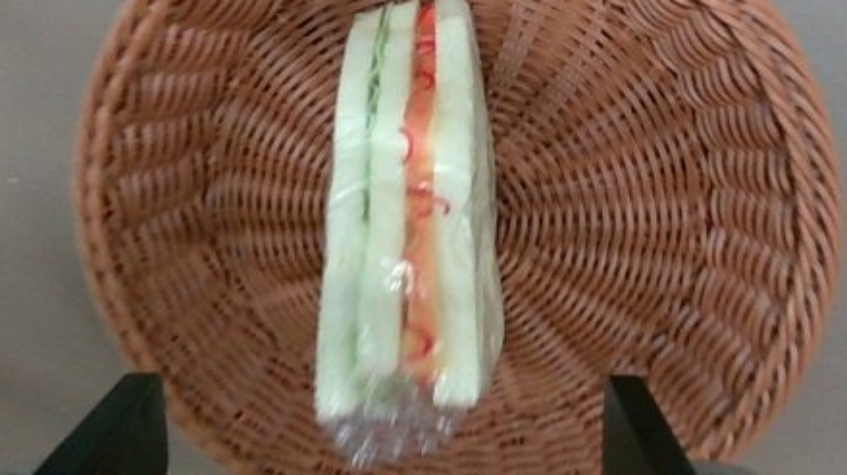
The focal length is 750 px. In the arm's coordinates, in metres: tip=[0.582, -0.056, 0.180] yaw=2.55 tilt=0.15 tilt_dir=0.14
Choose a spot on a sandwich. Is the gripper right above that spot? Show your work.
Sandwich: pixel (407, 224)
Spot straight below the gripper: (428, 260)
Gap right in the image ~ -0.008 m
Gap up in the image ~ 0.009 m
Image right, in the arm's axes = (cos(yaw), sin(yaw)) = (cos(2.55), sin(2.55)) = (-0.830, 0.558)
Image up, in the arm's axes = (-sin(yaw), cos(yaw)) = (-0.558, -0.830)
Move = gap right * image right + gap up * image up = -0.008 * (-0.830, 0.558) + 0.009 * (-0.558, -0.830) = (0.002, -0.012) m
Target = tip + move = (0.582, -0.056) + (0.002, -0.012) = (0.584, -0.068) m
Distance to move = sqrt(0.002**2 + (-0.012)**2) = 0.012 m
Lined up (within 0.02 m)? 0.012 < 0.02, so yes
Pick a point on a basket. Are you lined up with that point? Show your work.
Basket: pixel (634, 197)
Spot straight below the gripper: (428, 260)
Gap right in the image ~ 0.075 m
Gap up in the image ~ -0.010 m (measured parallel to the ground, though from here the point appears above the landing spot)
Image right, in the arm's axes = (cos(yaw), sin(yaw)) = (cos(2.55), sin(2.55)) = (-0.830, 0.558)
Image up, in the arm's axes = (-sin(yaw), cos(yaw)) = (-0.558, -0.830)
Move = gap right * image right + gap up * image up = 0.075 * (-0.830, 0.558) + (-0.010) * (-0.558, -0.830) = (-0.057, 0.050) m
Target = tip + move = (0.582, -0.056) + (-0.057, 0.050) = (0.525, -0.006) m
Distance to move = sqrt((-0.057)**2 + 0.050**2) = 0.076 m
Lined up (within 0.02 m)? 0.076 >= 0.02, so no
